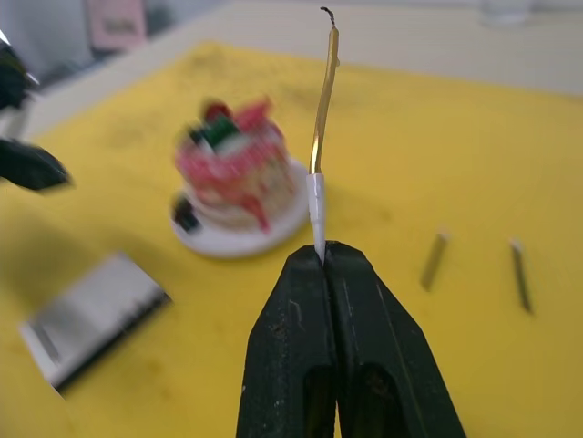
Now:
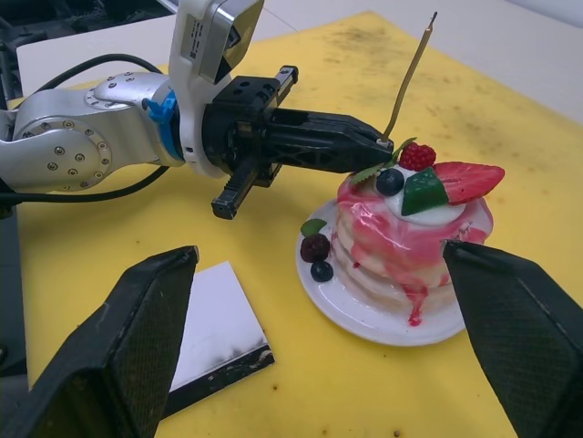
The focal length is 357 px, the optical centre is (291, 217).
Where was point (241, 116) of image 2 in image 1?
moved
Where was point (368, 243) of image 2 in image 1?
[200, 182]
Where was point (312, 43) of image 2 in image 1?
[163, 79]
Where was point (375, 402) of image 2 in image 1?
[252, 294]
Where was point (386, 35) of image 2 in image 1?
[220, 53]
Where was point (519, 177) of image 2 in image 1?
[337, 115]
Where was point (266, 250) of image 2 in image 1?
[151, 234]
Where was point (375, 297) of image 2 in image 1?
[230, 223]
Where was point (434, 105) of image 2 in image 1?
[266, 90]
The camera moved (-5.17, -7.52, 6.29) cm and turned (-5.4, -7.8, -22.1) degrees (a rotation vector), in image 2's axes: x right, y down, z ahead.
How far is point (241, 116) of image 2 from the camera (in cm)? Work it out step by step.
Same point in image 1: it moved, so can't triangulate
Depth ≈ 20.3 cm
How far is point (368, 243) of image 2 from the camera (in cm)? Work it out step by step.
Same point in image 1: (200, 182)
Lens distortion: small
Without the rotation = (200, 182) rotated by (5.4, 7.8, 22.1) degrees = (274, 127)
Parallax in y = 127 - 243 = -116 px
Pixels from centre = 127 - 217 = -90 px
Depth = (focal length * move down - pixels from centre * move ahead) / parallax = (357 * (-7.52) - (-90) * 6.29) / (-116) = (-2684.64 - (-566.1)) / (-116) = -2118.54 / (-116) = 18.3 cm
